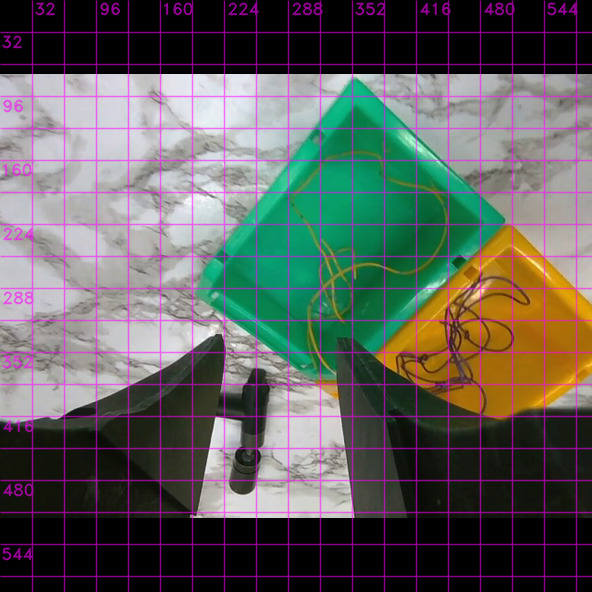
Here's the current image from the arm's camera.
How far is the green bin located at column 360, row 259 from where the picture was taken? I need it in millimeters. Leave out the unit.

298

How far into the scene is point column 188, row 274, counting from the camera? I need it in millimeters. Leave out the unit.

313

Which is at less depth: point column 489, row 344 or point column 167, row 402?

point column 167, row 402

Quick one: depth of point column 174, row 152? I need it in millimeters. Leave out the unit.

281

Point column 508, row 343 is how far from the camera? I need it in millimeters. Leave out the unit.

298

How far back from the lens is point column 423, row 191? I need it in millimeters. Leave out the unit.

279

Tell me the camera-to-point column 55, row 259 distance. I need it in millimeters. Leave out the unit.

314

